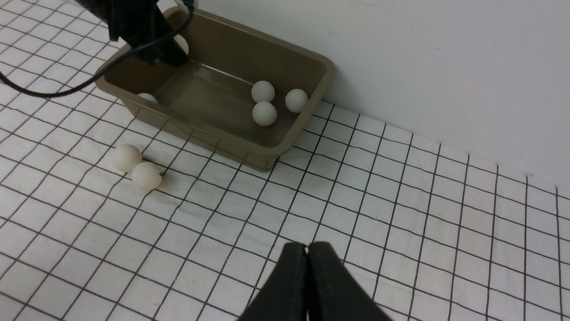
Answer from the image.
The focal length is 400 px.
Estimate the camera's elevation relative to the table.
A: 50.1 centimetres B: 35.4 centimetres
A

